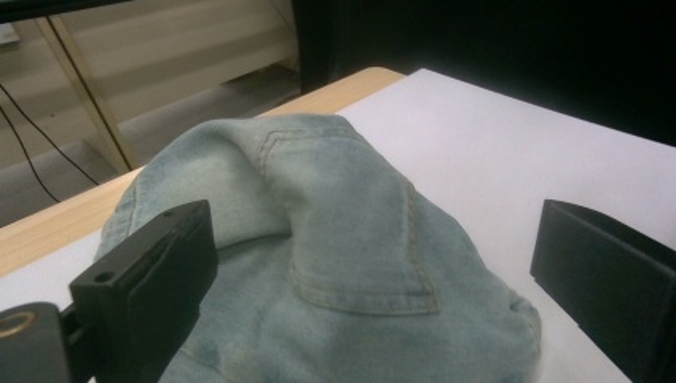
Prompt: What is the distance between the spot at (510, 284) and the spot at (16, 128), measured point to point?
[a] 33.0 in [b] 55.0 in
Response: b

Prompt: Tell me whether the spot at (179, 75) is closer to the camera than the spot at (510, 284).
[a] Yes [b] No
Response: b

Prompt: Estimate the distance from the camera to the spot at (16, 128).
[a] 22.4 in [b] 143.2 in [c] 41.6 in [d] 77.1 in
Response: c

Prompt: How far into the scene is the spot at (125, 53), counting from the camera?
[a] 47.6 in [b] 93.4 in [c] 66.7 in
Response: a

